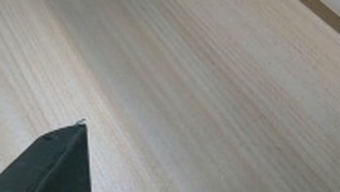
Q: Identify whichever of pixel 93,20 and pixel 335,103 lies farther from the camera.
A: Pixel 93,20.
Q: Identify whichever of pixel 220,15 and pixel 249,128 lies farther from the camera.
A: Pixel 220,15.
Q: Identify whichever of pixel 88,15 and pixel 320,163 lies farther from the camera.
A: Pixel 88,15.
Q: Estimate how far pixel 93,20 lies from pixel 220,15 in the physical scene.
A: 57mm.
